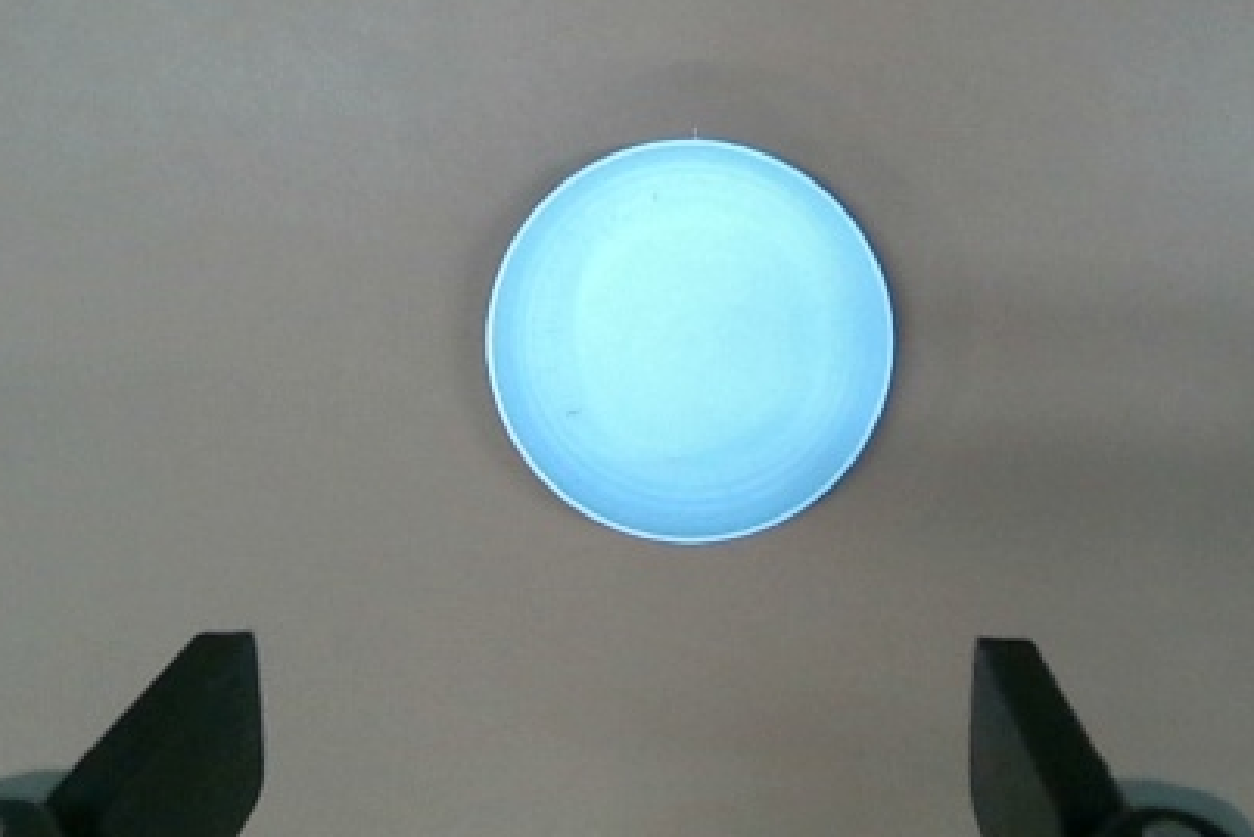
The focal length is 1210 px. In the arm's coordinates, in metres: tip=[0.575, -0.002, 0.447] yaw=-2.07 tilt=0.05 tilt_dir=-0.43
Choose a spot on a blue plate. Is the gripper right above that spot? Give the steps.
Blue plate: pixel (692, 325)
Spot straight below the gripper: (676, 347)
Gap right in the picture ≈ 0.009 m
Gap up in the picture ≈ 0.011 m
Picture right, in the arm's axes = (cos(yaw), sin(yaw)) = (cos(-2.07), sin(-2.07)) = (-0.479, -0.878)
Picture up, in the arm's axes = (-sin(yaw), cos(yaw)) = (0.878, -0.479)
Move = gap right × picture right + gap up × picture up = 0.009 × (-0.479, -0.878) + 0.011 × (0.878, -0.479) = (0.005, -0.013) m
New position = tip + move = (0.575, -0.002) + (0.005, -0.013) = (0.580, -0.015) m
Distance to move = √(0.005² + (-0.013)²) = 0.014 m
Lined up (within 0.02 m)? 0.014 < 0.02, so yes
